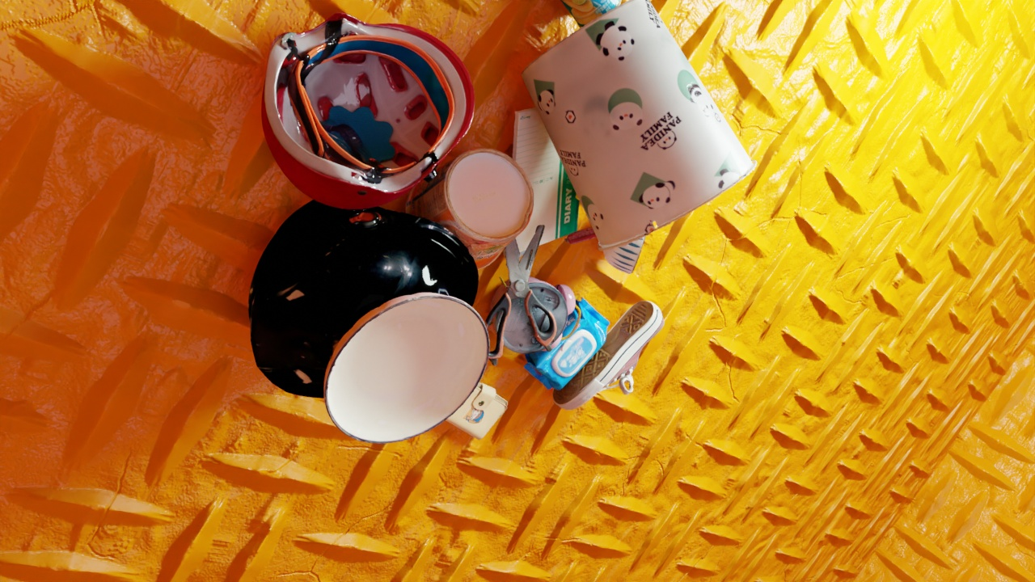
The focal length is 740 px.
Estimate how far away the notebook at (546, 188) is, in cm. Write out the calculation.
Edges: (534, 110), (542, 243)
Physical size ≈ 19.4 cm
Size in pixels = √((542 - 534)² + (243 - 110)²) = 133 px
Distance = focal length · physical size / size in pixels = 740 · 19.4 / 133 = 107.9 cm
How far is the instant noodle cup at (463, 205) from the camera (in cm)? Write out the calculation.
Edges: (514, 161), (450, 231)
Physical size ≈ 12.2 cm
Size in pixels = √((514 - 450)² + (231 - 161)²) = 95 px
Distance = focal length · physical size / size in pixels = 740 · 12.2 / 95 = 95.0 cm
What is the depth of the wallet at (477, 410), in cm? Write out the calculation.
Edges: (495, 388), (459, 429)
Physical size ≈ 8.7 cm
Size in pixels = √((495 - 459)² + (429 - 388)²) = 55 px
Distance = focal length · physical size / size in pixels = 740 · 8.7 / 55 = 117.1 cm
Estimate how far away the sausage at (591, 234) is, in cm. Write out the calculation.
Edges: (566, 237), (658, 226)
Physical size ≈ 13.9 cm
Size in pixels = √((658 - 566)² + (237 - 226)²) = 93 px
Distance = focal length · physical size / size in pixels = 740 · 13.9 / 93 = 110.6 cm
